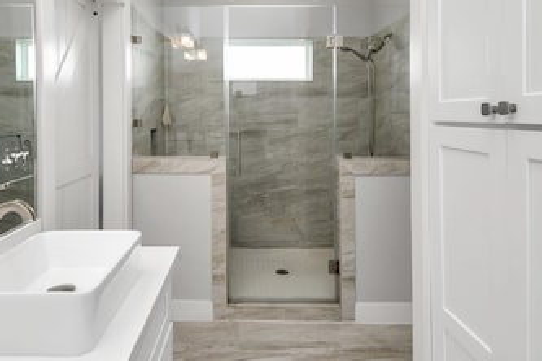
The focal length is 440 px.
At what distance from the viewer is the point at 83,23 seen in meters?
2.19

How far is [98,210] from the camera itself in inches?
102

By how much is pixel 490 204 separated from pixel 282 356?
6.01 feet

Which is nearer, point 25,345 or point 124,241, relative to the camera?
point 25,345

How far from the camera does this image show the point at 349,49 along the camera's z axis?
10.0 ft

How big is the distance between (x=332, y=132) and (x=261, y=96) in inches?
21.8

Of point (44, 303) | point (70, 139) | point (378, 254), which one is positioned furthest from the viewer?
point (378, 254)

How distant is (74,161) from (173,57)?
1163 millimetres

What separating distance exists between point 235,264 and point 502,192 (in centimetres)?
230

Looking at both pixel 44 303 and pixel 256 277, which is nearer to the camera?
pixel 44 303

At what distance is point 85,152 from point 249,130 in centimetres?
114

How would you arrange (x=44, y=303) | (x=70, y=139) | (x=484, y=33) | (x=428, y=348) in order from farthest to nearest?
(x=70, y=139)
(x=428, y=348)
(x=484, y=33)
(x=44, y=303)

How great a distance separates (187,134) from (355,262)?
1.40m

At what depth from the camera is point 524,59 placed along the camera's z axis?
973mm

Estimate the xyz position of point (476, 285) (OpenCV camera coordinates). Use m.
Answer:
(0.54, 0.27, 1.28)

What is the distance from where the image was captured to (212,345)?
275 cm

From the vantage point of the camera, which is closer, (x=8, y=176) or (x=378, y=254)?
(x=8, y=176)

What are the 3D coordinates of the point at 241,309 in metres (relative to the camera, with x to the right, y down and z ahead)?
(-0.22, 0.85, 3.09)

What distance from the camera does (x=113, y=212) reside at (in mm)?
2631

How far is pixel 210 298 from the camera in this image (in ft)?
9.92

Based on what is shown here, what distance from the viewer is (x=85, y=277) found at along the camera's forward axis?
4.13ft

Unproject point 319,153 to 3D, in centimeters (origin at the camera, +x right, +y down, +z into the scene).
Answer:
(32, -20, 309)

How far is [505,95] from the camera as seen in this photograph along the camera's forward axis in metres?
1.05
